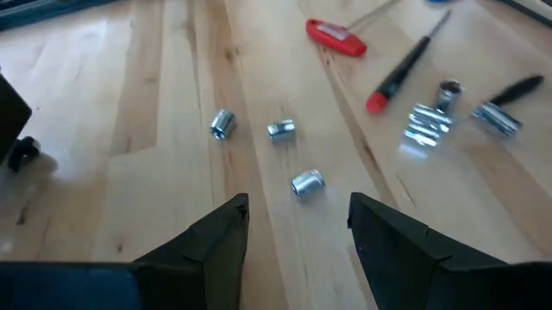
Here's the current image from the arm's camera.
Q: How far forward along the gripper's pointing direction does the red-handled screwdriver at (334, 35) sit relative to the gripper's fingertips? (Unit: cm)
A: 21 centimetres or so.
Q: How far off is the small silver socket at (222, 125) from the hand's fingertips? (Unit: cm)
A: I'd put it at 14 centimetres.
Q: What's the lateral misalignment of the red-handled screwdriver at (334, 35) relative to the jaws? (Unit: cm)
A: 5 centimetres right, more or less.
